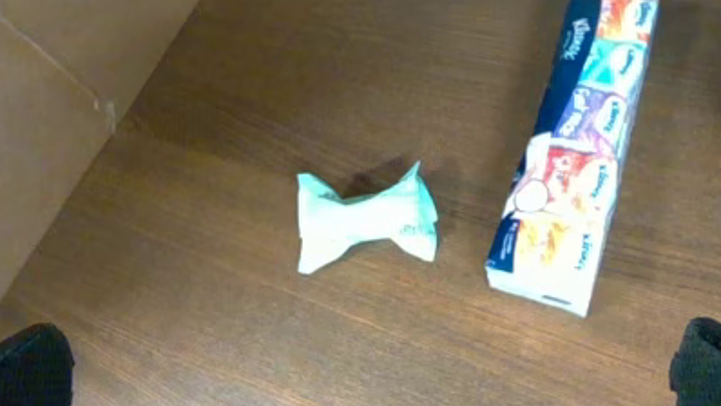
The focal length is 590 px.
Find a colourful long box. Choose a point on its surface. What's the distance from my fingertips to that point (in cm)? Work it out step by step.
Where the fingertips would meet: pixel (385, 355), depth ≈ 9.5 cm
Colourful long box: pixel (564, 191), depth ≈ 42.4 cm
Forward = object depth - fingertip depth = 42.4 - 9.5 = 32.9 cm
Right of the fingertips ≈ 12.6 cm
Down from the fingertips ≈ -0.2 cm
Straight-line distance = sqrt(forward^2 + right^2 + down^2) = sqrt(32.9^2 + 12.6^2 + (-0.2)^2) = 35.2 cm
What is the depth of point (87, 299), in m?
0.55
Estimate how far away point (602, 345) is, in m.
0.42
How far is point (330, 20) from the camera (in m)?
0.65
